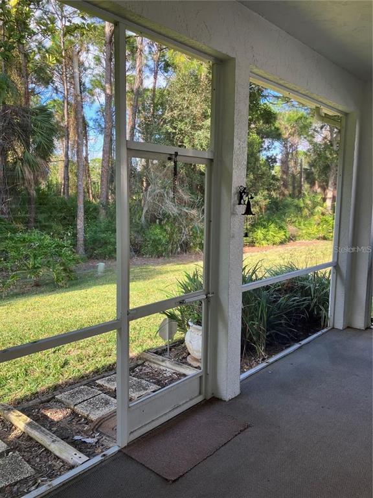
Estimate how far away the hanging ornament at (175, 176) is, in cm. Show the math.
Endpoints: (175, 151), (174, 199)
Physical size ~ 33.4 cm
Apparent size = sqrt((175 - 174)**2 + (199 - 151)**2) = 48 px
Focal length ~ 400 px
Distance = focal length * physical size / apparent size = 400 * 33.4 / 48 = 278.3 cm
